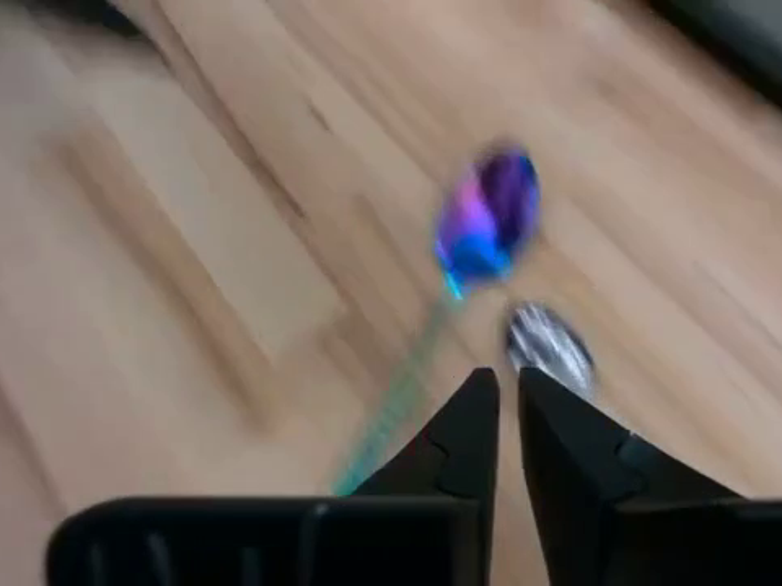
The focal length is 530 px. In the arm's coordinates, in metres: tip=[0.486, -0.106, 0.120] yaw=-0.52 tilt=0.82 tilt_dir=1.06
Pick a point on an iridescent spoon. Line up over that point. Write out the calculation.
Iridescent spoon: at (487, 218)
Going straight down, the gripper lands at: (490, 470)
Error right in the picture: about -0.001 m
Error up in the picture: about 0.103 m
Picture right, in the arm's axes = (cos(yaw), sin(yaw)) = (cos(-0.52), sin(-0.52)) = (0.868, -0.497)
Picture up, in the arm's axes = (-sin(yaw), cos(yaw)) = (0.497, 0.868)
Move = error right * picture right + error up * picture up = -0.001 * (0.868, -0.497) + 0.103 * (0.497, 0.868) = (0.050, 0.090) m
New position = tip + move = (0.486, -0.106) + (0.050, 0.090) = (0.536, -0.016) m
Length of the move = sqrt(0.050^2 + 0.090^2) = 0.103 m
Lined up to begin with (within 0.02 m)? 0.103 >= 0.02, so no
